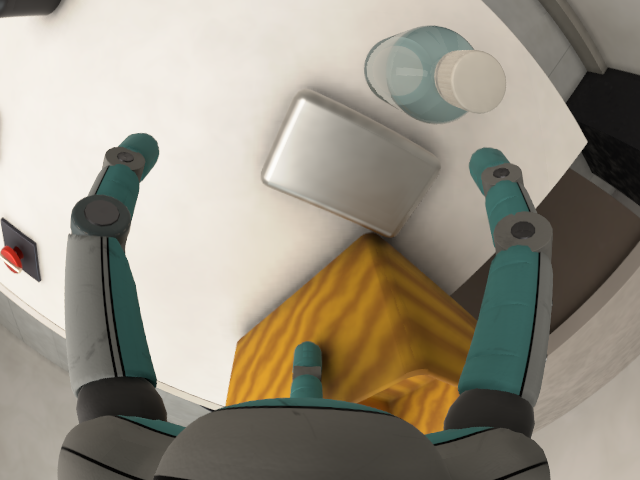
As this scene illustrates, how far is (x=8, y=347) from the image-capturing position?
1763 millimetres

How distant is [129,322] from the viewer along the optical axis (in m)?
0.062

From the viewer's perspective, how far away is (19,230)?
0.294 metres

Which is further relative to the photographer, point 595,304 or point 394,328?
point 595,304

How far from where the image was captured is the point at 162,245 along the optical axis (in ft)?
1.020

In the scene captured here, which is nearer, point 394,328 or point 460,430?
point 460,430

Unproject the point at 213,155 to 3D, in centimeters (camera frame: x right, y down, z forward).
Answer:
(-9.9, -7.9, 25.5)

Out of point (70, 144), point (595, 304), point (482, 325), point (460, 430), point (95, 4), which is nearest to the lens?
point (460, 430)

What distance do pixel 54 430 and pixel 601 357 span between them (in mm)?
3935

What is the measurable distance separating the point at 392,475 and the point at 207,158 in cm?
27.9

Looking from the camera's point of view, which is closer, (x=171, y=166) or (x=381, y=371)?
(x=381, y=371)

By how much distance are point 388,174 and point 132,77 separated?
0.253 metres

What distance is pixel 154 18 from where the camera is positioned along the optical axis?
0.178 m

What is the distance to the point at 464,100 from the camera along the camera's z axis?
0.102m

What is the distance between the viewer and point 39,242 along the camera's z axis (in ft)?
1.011

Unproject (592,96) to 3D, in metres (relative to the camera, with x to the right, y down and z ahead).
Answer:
(1.069, -0.563, 0.698)

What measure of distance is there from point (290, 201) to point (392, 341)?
0.164 meters

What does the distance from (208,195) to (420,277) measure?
23.3 cm

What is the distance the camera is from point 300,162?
230 mm

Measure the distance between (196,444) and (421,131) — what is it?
270 mm

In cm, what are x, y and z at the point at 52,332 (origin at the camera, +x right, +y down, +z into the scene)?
(-235.4, 81.4, 173.7)

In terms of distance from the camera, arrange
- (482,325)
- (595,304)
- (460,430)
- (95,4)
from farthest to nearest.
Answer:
1. (595,304)
2. (95,4)
3. (482,325)
4. (460,430)

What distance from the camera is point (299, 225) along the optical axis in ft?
0.976
